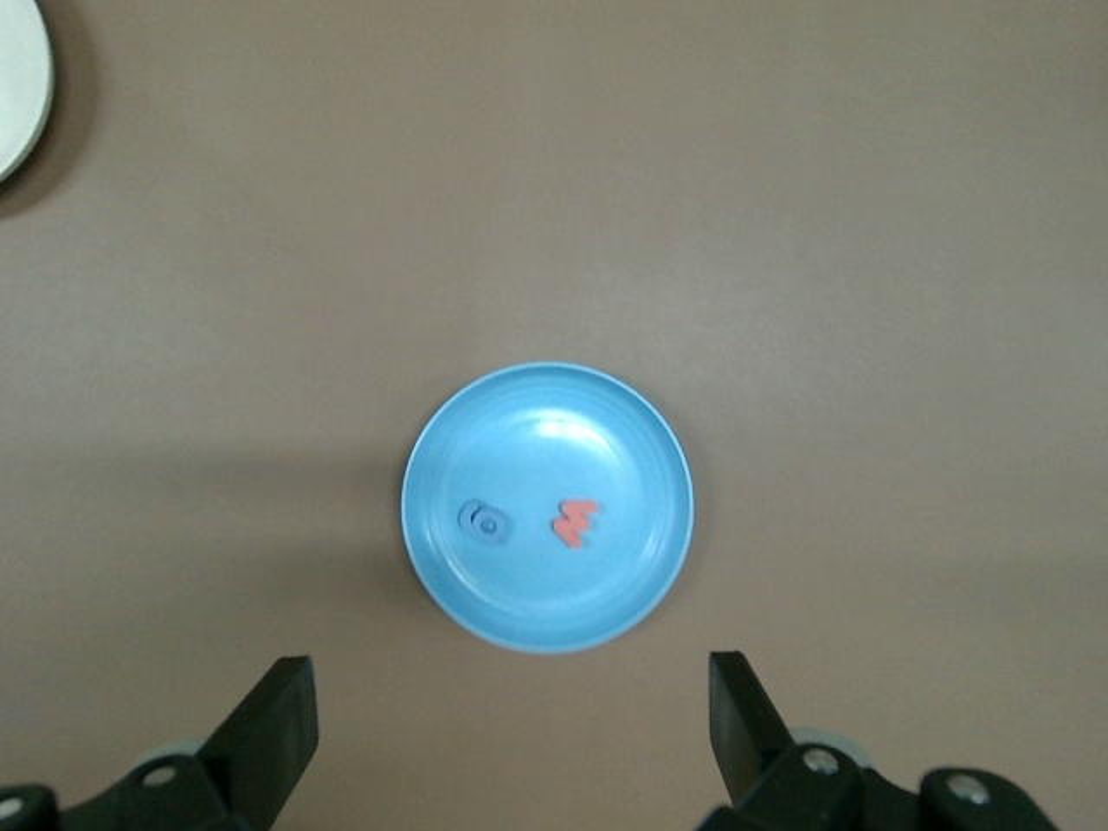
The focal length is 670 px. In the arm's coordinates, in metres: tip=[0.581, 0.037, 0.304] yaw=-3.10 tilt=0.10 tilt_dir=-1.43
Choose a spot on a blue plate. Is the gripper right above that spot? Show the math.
Blue plate: at (547, 497)
Going straight down, the gripper lands at: (542, 494)
Gap right in the image ≈ 0.004 m
Gap up in the image ≈ -0.002 m
Image right, in the arm's axes = (cos(yaw), sin(yaw)) = (cos(-3.10), sin(-3.10)) = (-0.999, -0.042)
Image up, in the arm's axes = (-sin(yaw), cos(yaw)) = (0.042, -0.999)
Move = gap right × image right + gap up × image up = 0.004 × (-0.999, -0.042) + (-0.002) × (0.042, -0.999) = (-0.004, 0.002) m
Goal = tip + move = (0.581, 0.037) + (-0.004, 0.002) = (0.577, 0.039) m
Distance to move = √((-0.004)² + 0.002²) = 0.004 m
Lined up (within 0.02 m)? 0.004 < 0.02, so yes
